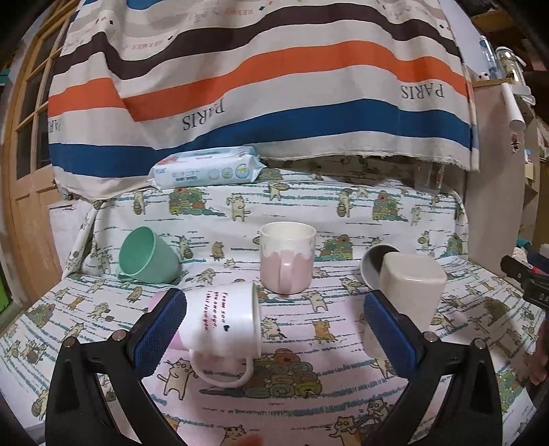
Prompt: Depth reading at the white mug at pixel [222, 321]?
(a) 13.8 inches
(b) 9.3 inches
(c) 6.3 inches
(d) 4.3 inches
Response: (c)

Prompt: What is the maximum extent of the pink-and-white mug at pixel [287, 243]?
(a) 2.6 inches
(b) 8.0 inches
(c) 1.5 inches
(d) 4.6 inches
Response: (d)

Prompt: Which one is more in the foreground, the green cup or the pink-and-white mug at pixel [287, 243]?
(a) the green cup
(b) the pink-and-white mug
Response: (b)

Prompt: I want to know how far the striped cloth is from the camera.
(a) 22.6 inches
(b) 11.7 inches
Response: (b)

